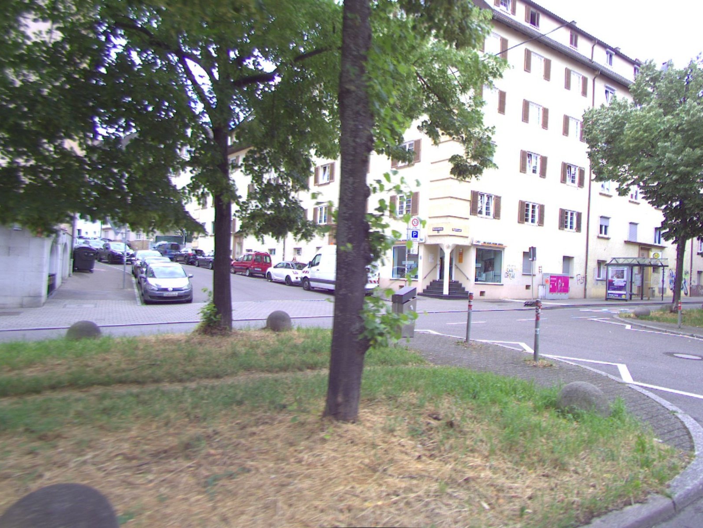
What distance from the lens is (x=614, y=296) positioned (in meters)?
27.1

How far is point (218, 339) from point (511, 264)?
22310 millimetres

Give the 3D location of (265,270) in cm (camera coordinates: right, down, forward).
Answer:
(-568, 45, 2900)

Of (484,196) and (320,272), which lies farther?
(484,196)

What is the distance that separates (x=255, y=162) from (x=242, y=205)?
65cm

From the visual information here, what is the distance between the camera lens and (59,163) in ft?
16.0

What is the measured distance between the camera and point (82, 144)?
17.9ft

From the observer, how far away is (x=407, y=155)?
5.61 metres

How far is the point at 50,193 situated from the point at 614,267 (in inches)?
1194

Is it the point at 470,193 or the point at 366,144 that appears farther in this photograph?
the point at 470,193

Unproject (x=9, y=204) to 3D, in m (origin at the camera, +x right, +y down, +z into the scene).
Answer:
(-3.34, -0.56, 4.41)

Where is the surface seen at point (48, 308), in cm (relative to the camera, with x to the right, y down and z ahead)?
(-938, 132, 1390)

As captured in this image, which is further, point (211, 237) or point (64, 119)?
point (211, 237)

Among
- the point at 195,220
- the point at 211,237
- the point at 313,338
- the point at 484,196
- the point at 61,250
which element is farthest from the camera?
the point at 484,196

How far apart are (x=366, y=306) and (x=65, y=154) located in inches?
176

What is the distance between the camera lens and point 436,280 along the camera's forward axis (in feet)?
82.6

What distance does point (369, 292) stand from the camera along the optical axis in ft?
11.1

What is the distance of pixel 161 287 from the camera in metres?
16.8

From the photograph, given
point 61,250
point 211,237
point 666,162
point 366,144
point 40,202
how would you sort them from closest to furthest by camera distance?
point 366,144 → point 40,202 → point 211,237 → point 666,162 → point 61,250

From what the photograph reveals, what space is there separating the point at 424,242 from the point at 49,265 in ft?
58.5

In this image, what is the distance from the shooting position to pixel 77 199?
4.73 meters

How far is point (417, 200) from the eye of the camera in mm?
25098

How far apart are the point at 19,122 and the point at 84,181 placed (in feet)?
2.73
